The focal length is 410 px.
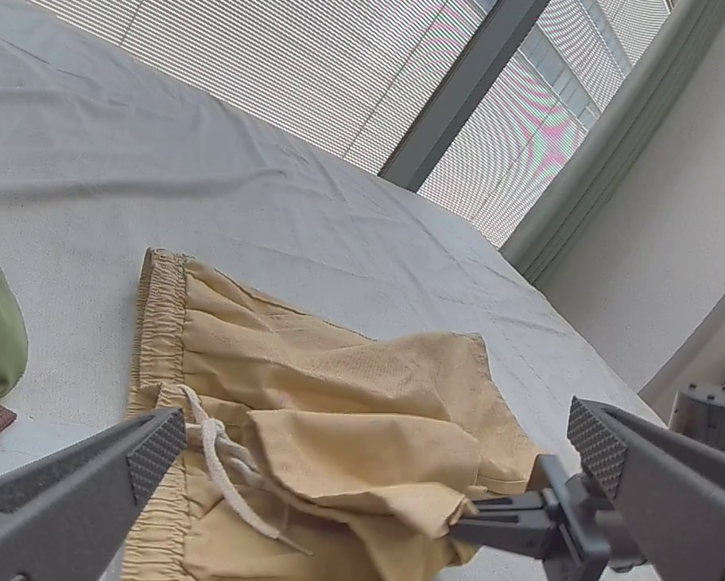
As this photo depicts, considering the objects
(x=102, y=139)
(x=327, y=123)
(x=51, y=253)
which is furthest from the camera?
(x=327, y=123)

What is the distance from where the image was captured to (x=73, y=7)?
0.73 meters

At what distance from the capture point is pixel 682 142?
1.74 m

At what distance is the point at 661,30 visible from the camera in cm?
155.5

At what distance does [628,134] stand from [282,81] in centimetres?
179.9

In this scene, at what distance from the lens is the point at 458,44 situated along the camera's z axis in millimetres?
1269

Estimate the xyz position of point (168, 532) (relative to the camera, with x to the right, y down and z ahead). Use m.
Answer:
(-0.100, 0.131, 0.197)

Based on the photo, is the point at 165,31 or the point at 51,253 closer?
the point at 51,253

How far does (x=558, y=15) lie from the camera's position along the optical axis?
4.277 feet

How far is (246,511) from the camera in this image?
0.723ft

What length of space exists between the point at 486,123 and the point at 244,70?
953 mm

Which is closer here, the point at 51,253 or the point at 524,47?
the point at 51,253

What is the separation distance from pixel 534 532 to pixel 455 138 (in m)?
1.45

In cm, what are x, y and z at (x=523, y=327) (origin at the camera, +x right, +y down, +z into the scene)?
(36.5, 9.2, 91.9)

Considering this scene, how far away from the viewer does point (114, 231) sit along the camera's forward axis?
361mm

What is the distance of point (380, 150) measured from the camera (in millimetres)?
1426

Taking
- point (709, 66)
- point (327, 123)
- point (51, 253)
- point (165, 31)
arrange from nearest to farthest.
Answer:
point (51, 253), point (165, 31), point (327, 123), point (709, 66)

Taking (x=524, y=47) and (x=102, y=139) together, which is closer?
(x=102, y=139)

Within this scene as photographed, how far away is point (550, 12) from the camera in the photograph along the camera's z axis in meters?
1.28

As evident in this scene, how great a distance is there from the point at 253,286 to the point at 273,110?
0.90 m

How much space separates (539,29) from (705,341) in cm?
204.5

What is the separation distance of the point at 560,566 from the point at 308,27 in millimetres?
1250

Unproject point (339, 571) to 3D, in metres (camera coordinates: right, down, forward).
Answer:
(-0.013, 0.164, 0.224)
